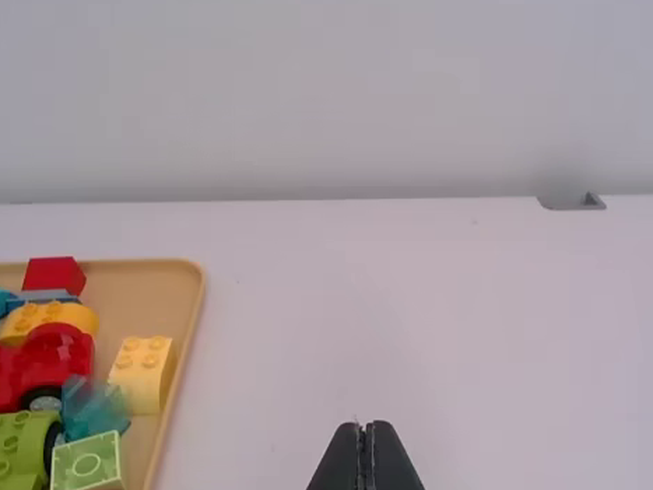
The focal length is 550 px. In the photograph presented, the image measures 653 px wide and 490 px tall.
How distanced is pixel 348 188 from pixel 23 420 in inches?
15.05

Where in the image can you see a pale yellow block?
(143, 374)

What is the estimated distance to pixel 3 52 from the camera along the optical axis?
52.2cm

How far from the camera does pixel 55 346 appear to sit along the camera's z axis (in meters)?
0.349

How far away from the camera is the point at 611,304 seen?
40.9cm

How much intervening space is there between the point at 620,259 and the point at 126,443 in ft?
1.343

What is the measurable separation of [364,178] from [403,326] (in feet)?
0.763

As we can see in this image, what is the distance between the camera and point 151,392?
33.0cm

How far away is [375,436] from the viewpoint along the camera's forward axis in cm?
8.5

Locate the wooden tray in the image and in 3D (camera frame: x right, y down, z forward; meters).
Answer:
(139, 284), at (-0.150, 0.032, 0.445)

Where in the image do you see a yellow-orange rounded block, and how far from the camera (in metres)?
[49, 318], 0.377 metres

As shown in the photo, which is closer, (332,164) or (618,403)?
(618,403)

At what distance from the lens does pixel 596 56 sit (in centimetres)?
52.1

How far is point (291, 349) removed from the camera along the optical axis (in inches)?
14.90

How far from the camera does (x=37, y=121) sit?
55.5 cm

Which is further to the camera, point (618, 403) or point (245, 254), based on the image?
point (245, 254)

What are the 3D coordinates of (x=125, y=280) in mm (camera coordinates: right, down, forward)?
(-162, 29, 450)

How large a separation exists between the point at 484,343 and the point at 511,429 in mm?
74

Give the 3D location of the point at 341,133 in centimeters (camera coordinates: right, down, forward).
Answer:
(1.6, -11.4, 56.2)
